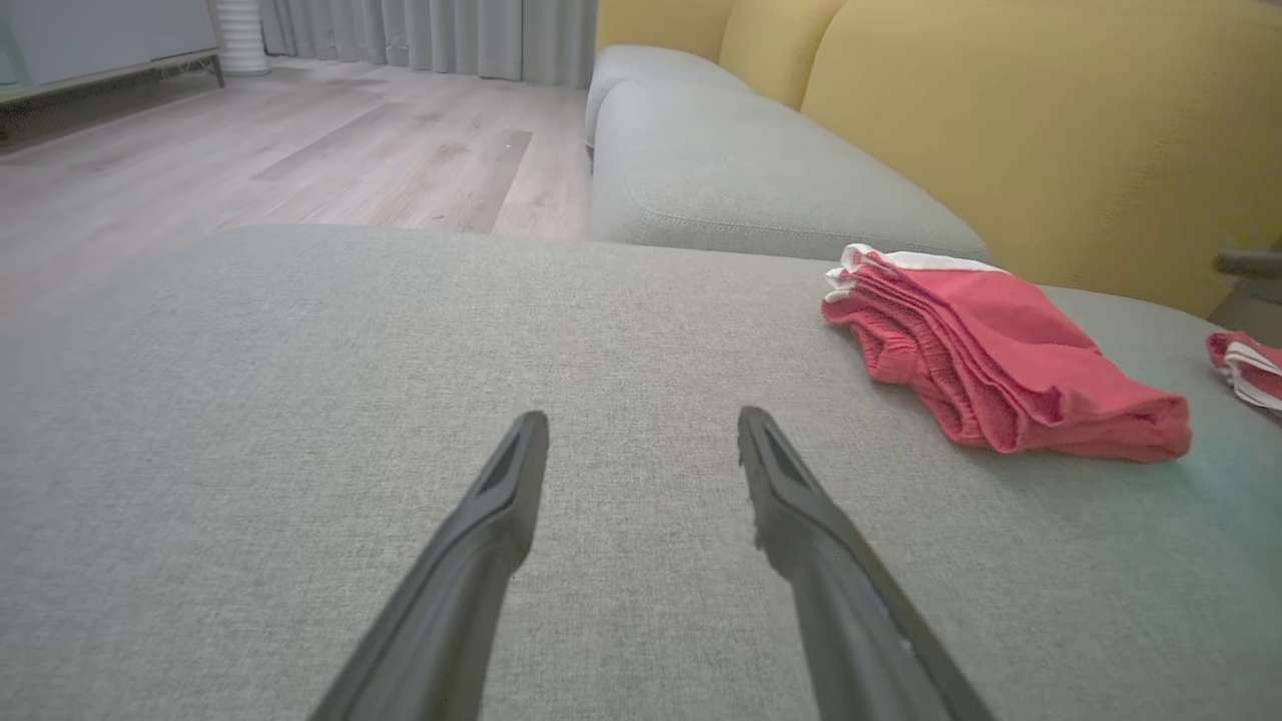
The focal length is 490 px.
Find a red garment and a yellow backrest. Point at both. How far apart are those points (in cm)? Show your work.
Red garment: at (968, 338), depth ≈ 25.5 cm
Yellow backrest: at (1079, 116), depth ≈ 62.4 cm
Offset across the image ≈ 53.3 cm
Depth offset = 62.4 - 25.5 = 36.9 cm
Straight-line distance = √(offset across the image² + depth offset²) = √(53.3² + 36.9²) = 64.8 cm
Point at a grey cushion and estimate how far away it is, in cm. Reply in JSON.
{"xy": [260, 409], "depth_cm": 22.1}
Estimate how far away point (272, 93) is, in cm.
224.3
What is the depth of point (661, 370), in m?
0.271
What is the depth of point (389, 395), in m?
0.235
